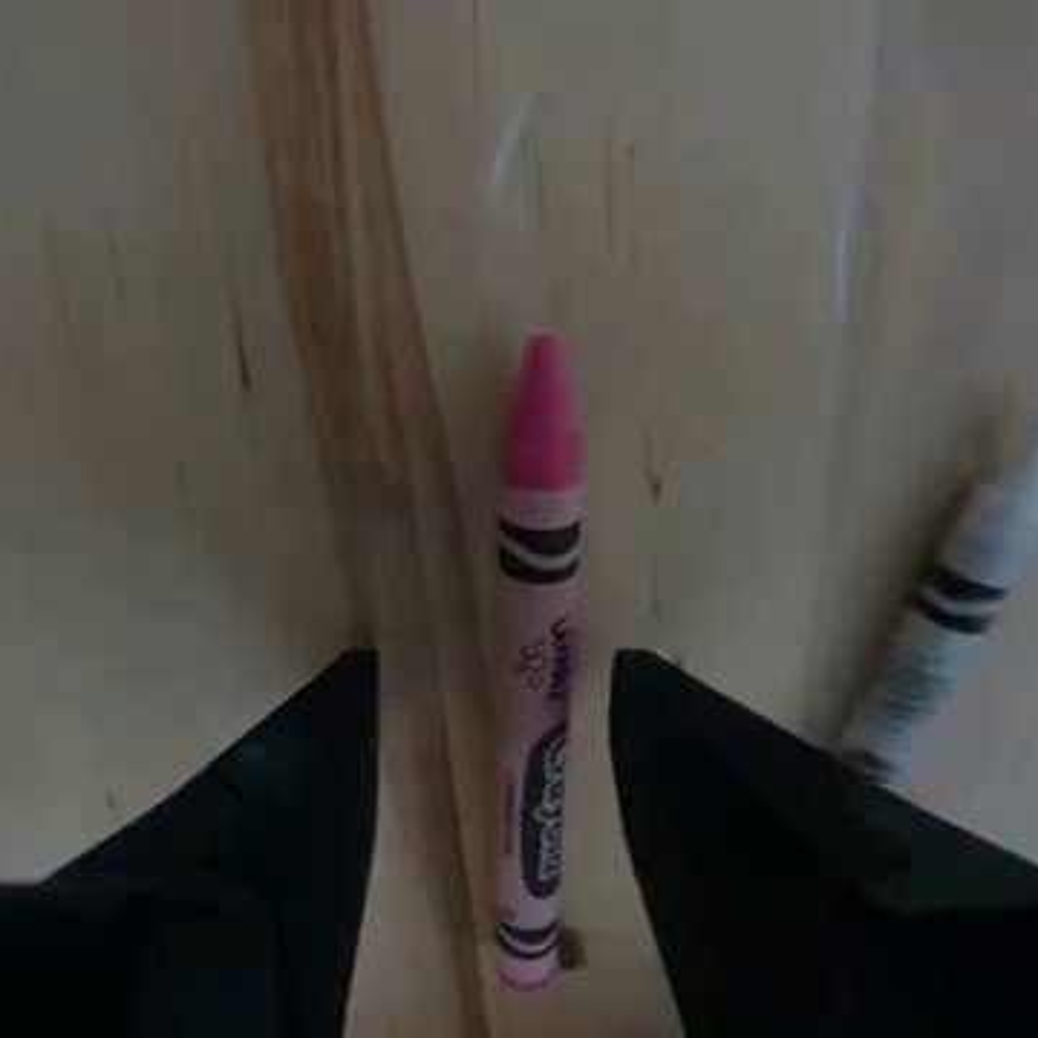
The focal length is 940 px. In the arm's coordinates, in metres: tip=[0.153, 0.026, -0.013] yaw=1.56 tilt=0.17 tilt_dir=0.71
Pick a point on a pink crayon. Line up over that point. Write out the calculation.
Pink crayon: at (537, 624)
Spot straight below the gripper: (502, 683)
Error right in the picture ≈ 0.003 m
Error up in the picture ≈ 0.010 m
Picture right, in the arm's axes = (cos(yaw), sin(yaw)) = (cos(1.56), sin(1.56)) = (0.011, 1.000)
Picture up, in the arm's axes = (-sin(yaw), cos(yaw)) = (-1.000, 0.011)
Move = error right × picture right + error up × picture up = 0.003 × (0.011, 1.000) + 0.010 × (-1.000, 0.011) = (-0.010, 0.003) m
New position = tip + move = (0.153, 0.026) + (-0.010, 0.003) = (0.143, 0.029) m
Length of the move = √((-0.010)² + 0.003²) = 0.010 m
Already lined up (within 0.02 m)? 0.010 < 0.02, so yes
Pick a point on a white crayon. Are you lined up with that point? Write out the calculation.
White crayon: at (958, 589)
Spot straight below the gripper: (502, 683)
Error right in the picture ≈ 0.056 m
Error up in the picture ≈ 0.009 m
Picture right, in the arm's axes = (cos(yaw), sin(yaw)) = (cos(1.56), sin(1.56)) = (0.011, 1.000)
Picture up, in the arm's axes = (-sin(yaw), cos(yaw)) = (-1.000, 0.011)
Move = error right × picture right + error up × picture up = 0.056 × (0.011, 1.000) + 0.009 × (-1.000, 0.011) = (-0.008, 0.056) m
New position = tip + move = (0.153, 0.026) + (-0.008, 0.056) = (0.145, 0.082) m
Length of the move = √((-0.008)² + 0.056²) = 0.057 m
Lined up (within 0.02 m)? 0.057 ≥ 0.02, so no
